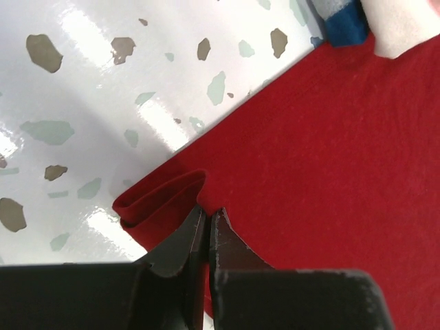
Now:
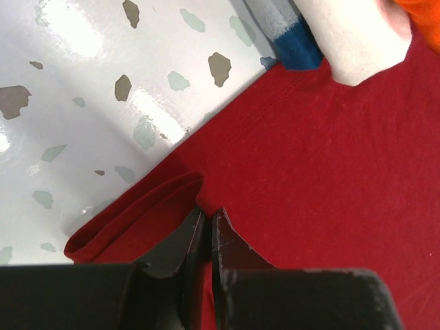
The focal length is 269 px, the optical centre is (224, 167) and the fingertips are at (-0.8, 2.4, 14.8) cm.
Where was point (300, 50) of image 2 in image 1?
[351, 26]
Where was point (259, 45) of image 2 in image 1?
[310, 26]
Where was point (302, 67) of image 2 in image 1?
[350, 41]
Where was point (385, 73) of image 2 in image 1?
[414, 58]
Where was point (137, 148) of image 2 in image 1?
[208, 104]
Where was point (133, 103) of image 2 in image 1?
[209, 63]
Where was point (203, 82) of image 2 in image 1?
[265, 52]
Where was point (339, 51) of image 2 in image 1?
[387, 24]
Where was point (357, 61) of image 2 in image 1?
[401, 33]
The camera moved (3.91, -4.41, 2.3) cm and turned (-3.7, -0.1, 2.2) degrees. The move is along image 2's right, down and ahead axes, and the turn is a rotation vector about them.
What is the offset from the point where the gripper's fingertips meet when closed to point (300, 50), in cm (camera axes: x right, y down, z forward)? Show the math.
Same point in image 1: (351, 26)
Lens distortion: small
With the camera's turn undone = (351, 26) rotated by (3.7, 0.1, -2.2) degrees = (350, -2)
Shift in y = -2 - 50 = -52 px
Pixels from centre = -2 - 167 = -169 px
Depth = (focal length * move down - pixels from centre * move ahead) / shift = (269 * (-4.41) - (-169) * 2.3) / (-52) = (-1186.29 - (-388.7)) / (-52) = -797.59 / (-52) = 15.3 cm
Right of the camera = (x - centre x) * depth / focal length = (300 - 224) * 15.3 / 269 = 4.3 cm
Down from the camera = (y - centre y) * depth / focal length = (50 - 167) * 15.3 / 269 = -6.7 cm
Offset = (right, down, depth) - fingertips = (4.3, -6.7, 15.3) - (-0.8, 2.4, 14.8) = (5.1, -9.1, 0.5) cm
Is that point where the fingertips would close? no
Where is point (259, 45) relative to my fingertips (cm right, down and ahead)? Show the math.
Same point in image 1: (310, 26)
Lens distortion: small
With the camera's turn undone = (310, 26) rotated by (3.7, 0.1, -2.2) degrees = (308, 0)
Shift in x = 308 - 259 = 49 px
Pixels from centre = 308 - 224 = 84 px
Depth = (focal length * move right - pixels from centre * move ahead) / shift = (269 * 3.91 - 84 * 2.3) / 49 = (1051.79 - 193.2) / 49 = 858.59 / 49 = 17.5 cm
Right of the camera = (x - centre x) * depth / focal length = (259 - 224) * 17.5 / 269 = 2.3 cm
Down from the camera = (y - centre y) * depth / focal length = (45 - 167) * 17.5 / 269 = -7.9 cm
Offset = (right, down, depth) - fingertips = (2.3, -7.9, 17.5) - (-0.8, 2.4, 14.8) = (3.1, -10.3, 2.7) cm
Is that point where the fingertips would close? no
